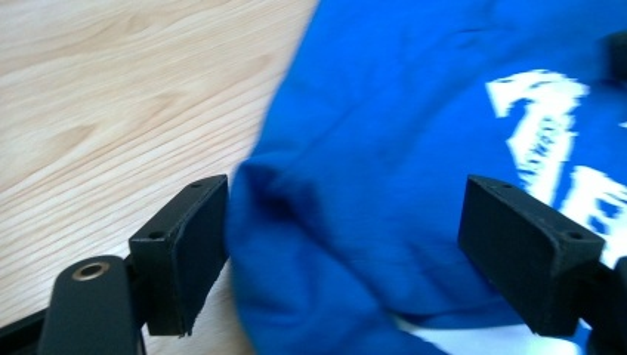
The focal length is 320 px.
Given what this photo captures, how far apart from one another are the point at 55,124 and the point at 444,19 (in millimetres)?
194

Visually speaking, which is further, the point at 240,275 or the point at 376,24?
the point at 376,24

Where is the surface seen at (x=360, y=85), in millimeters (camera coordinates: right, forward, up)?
(21, 143, 41)

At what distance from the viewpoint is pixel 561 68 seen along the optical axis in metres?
0.16

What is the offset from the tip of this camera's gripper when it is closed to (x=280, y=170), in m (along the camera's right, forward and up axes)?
(-0.021, -0.008, 0.010)

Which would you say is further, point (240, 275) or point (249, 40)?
point (249, 40)

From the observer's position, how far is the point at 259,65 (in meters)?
0.16

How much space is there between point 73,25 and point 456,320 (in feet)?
0.71

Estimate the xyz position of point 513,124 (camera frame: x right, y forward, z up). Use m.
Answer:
(0.083, 0.132, 0.022)

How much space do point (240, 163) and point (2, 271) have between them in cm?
8.4

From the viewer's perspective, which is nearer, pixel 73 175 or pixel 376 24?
pixel 73 175

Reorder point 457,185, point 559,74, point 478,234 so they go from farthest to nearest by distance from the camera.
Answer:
point 559,74 → point 457,185 → point 478,234

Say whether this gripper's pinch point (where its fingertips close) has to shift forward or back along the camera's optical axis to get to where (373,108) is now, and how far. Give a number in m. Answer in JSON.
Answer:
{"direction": "forward", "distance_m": 0.020}

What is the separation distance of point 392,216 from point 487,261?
0.03 metres

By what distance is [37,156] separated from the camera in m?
0.13

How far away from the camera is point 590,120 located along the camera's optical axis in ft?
0.47

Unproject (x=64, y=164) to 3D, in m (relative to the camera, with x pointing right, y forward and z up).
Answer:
(-0.098, 0.125, 0.005)

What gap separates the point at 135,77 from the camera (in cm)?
14.9

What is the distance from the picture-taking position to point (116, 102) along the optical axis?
14.1 centimetres

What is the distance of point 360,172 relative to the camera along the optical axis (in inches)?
4.38

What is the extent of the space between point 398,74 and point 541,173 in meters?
0.07

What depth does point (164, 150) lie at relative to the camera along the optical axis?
0.426 ft

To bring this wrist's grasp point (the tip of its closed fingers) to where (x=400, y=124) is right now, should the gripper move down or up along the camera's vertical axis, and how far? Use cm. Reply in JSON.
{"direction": "up", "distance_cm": 2.8}

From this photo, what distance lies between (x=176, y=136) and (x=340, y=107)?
0.07m

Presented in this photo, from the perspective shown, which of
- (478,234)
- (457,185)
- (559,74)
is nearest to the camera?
(478,234)

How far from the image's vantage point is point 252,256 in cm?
9.3

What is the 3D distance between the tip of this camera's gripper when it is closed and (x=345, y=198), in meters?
0.01
